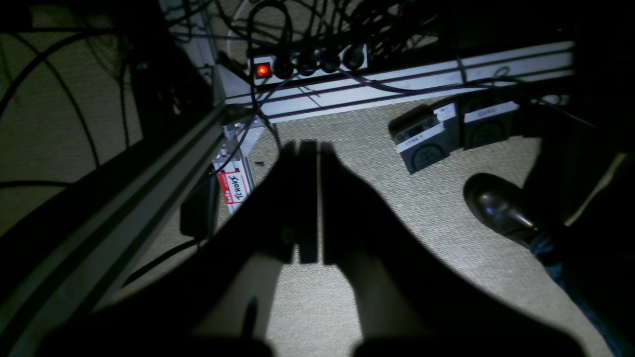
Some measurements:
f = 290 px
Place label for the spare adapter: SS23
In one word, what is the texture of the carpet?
Speckled
Is the spot at pixel (x=297, y=37) more distant from the camera than 0.3 metres? Write 1 for yes and 0 for no.
1
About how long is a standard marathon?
About 42.2 kilometres
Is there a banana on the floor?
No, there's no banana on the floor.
Looking at this photo, what's the depth of the power strip near (x=304, y=65)?
approximately 0.520 metres
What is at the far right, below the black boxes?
A dark leather shoe
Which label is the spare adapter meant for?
SS23
Say whether the brown shoe near (x=502, y=208) is located less than 0.3 metres from the camera that shot this. Write 1 for yes and 0 for no.
0
the depth at the spot at pixel (x=354, y=131)?
approximately 0.634 metres
